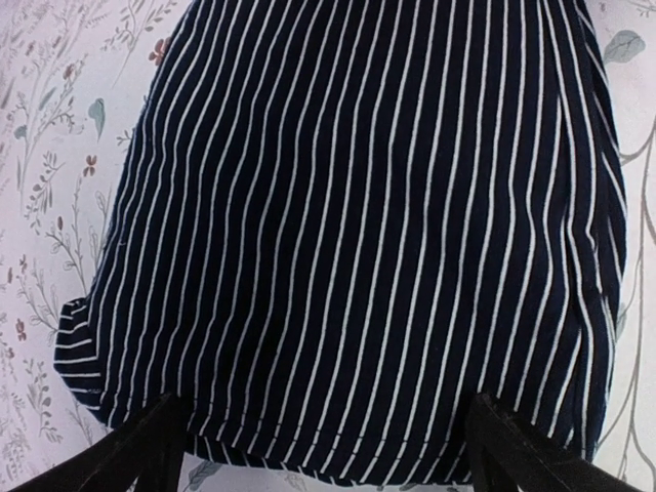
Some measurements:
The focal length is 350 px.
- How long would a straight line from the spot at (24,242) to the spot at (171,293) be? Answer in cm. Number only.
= 14.4
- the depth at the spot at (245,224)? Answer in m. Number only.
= 0.118
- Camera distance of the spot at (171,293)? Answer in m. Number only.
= 0.124
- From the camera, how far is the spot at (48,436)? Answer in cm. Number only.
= 15.7
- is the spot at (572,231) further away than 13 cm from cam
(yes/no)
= no
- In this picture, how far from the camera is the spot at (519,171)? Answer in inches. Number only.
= 3.6
